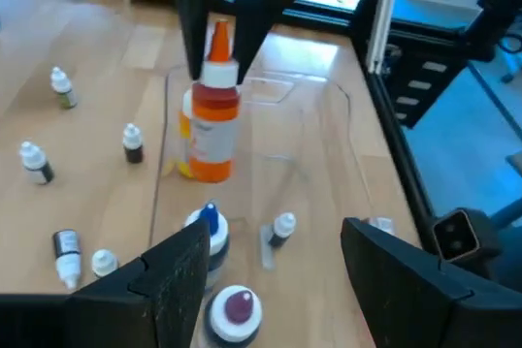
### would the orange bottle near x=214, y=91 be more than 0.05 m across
No

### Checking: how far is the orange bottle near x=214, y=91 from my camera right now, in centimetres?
Depth: 21.1 cm.

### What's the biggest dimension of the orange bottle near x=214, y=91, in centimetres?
It's 11.8 cm long.

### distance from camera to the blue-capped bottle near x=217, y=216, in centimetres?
Approximately 19.0 cm.

